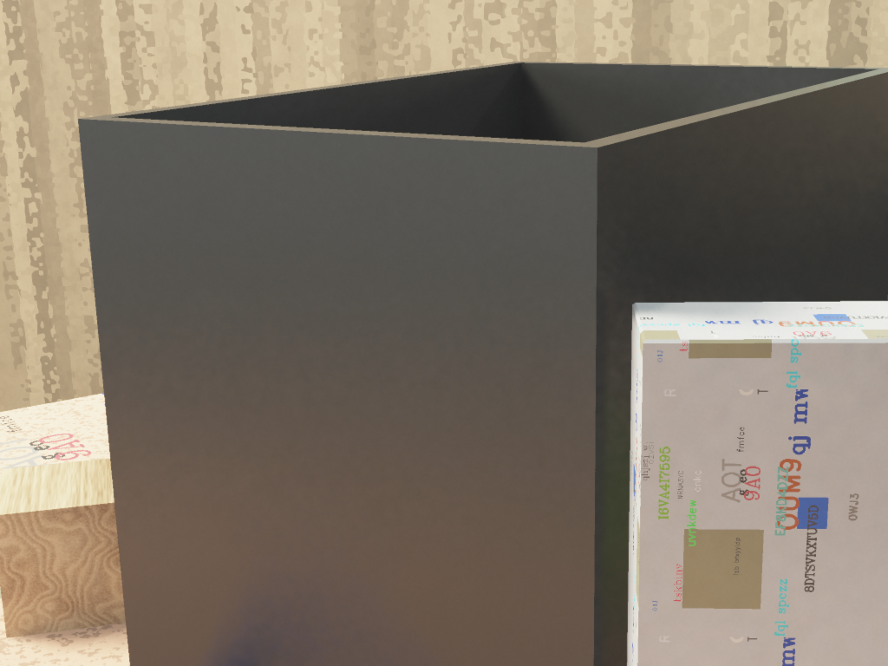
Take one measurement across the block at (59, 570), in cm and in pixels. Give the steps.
True span: about 7.6 cm
Endpoints: (49, 463), (65, 629)
Span in pixels = sqrt((65 - 49)^2 + (629 - 463)^2) = 167 px
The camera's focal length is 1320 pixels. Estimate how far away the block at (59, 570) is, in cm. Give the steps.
Distance from the camera = focal length * true span / span in pixels = 1320 * 7.6 / 167 = 60.1 cm
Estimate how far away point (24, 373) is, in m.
3.357
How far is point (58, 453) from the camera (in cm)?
77.5
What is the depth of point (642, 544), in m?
0.346
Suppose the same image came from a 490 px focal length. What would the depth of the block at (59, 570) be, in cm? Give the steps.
Distance from the camera = focal length * true span / span in pixels = 490 * 7.6 / 167 = 22.3 cm
